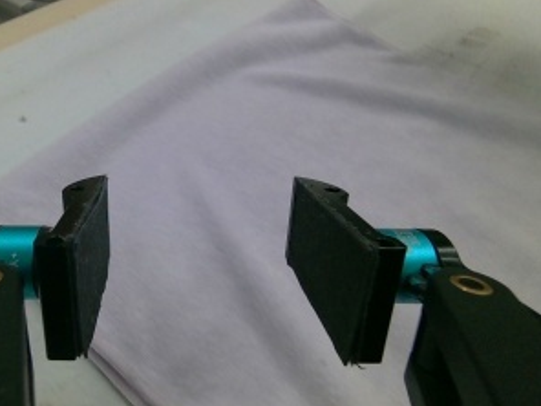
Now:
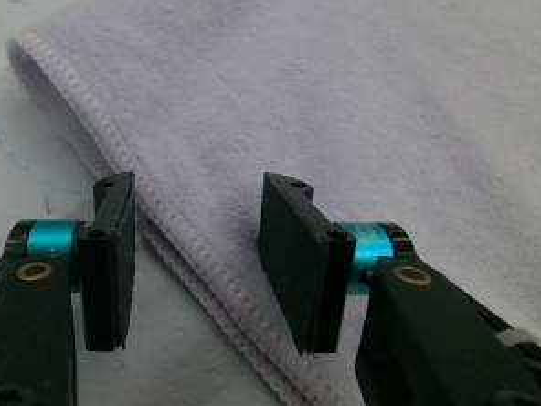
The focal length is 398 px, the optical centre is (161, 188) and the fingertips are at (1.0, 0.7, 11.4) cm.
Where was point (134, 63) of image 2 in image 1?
[31, 209]
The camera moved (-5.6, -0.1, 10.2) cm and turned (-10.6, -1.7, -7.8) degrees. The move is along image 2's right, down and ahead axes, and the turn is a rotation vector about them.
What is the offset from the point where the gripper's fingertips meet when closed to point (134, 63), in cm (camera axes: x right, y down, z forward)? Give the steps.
Match in image 1: (31, 209)
Lens distortion: small
Without the rotation = (31, 209) rotated by (10.6, 1.7, 7.8) degrees = (46, 118)
Shift in x = 46 − 134 = -88 px
Pixels from centre = 46 − 161 = -115 px
Depth = (focal length × move right − pixels from centre × move ahead) ÷ shift = (398 × (-5.6) − (-115) × 10.2) ÷ (-88) = (-2228.8 − (-1173)) ÷ (-88) = -1055.8 ÷ (-88) = 12.0 cm
Right of the camera = (x − centre x) × depth ÷ focal length = (134 − 161) × 12.0 ÷ 398 = -0.8 cm
Down from the camera = (y − centre y) × depth ÷ focal length = (63 − 188) × 12.0 ÷ 398 = -3.8 cm
Offset = (right, down, depth) − fingertips = (-0.8, -3.8, 12.0) − (1.0, 0.7, 11.4) = (-1.8, -4.5, 0.6) cm
Would the fingertips close on that exact spot? no
